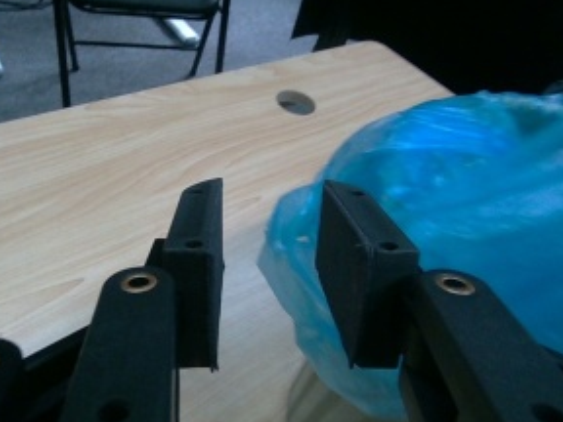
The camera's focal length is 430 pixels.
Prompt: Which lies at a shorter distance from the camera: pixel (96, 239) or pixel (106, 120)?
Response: pixel (96, 239)

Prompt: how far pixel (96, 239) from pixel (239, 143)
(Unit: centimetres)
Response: 18.5 cm

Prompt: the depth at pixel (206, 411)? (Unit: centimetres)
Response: 27.1 cm

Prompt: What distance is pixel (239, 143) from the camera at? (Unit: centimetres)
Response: 44.8 cm

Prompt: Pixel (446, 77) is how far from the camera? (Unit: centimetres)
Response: 147.0 cm

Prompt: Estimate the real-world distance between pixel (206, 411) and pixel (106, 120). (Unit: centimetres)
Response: 29.7 cm

